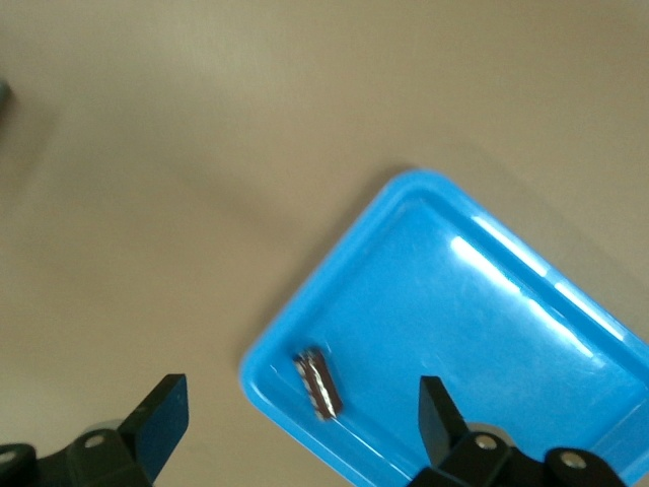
The horizontal offset in the image from the tool tip to the small dark capacitor is 0.3 cm right.
From where the picture was taken, the small dark capacitor is about 35.7 cm away.
